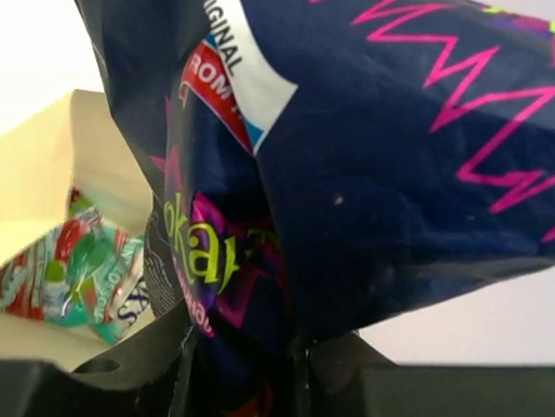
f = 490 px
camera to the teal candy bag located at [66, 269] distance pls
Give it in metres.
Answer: 0.406 m.
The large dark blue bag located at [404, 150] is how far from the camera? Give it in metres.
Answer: 0.062 m.
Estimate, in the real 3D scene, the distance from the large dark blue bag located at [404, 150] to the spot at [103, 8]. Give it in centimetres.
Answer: 6.9 cm.
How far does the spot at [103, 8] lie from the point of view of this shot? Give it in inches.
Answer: 3.8 in.
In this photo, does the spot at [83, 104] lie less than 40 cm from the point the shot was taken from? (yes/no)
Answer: Yes.
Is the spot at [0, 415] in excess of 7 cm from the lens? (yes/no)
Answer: No.
